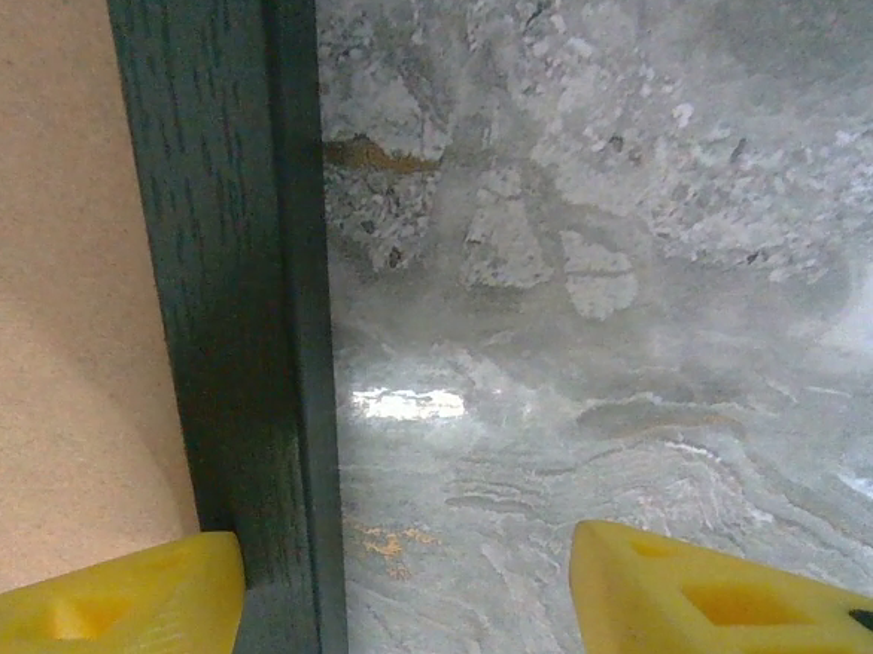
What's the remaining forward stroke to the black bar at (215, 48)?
0.2 in

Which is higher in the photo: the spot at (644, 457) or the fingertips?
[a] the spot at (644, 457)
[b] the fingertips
a

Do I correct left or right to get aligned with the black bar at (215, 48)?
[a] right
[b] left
b

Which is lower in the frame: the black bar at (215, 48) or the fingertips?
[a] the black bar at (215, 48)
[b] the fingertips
b

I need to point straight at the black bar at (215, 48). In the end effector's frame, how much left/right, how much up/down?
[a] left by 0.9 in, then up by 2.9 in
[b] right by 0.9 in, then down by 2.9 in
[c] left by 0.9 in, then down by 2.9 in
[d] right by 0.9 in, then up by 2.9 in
a

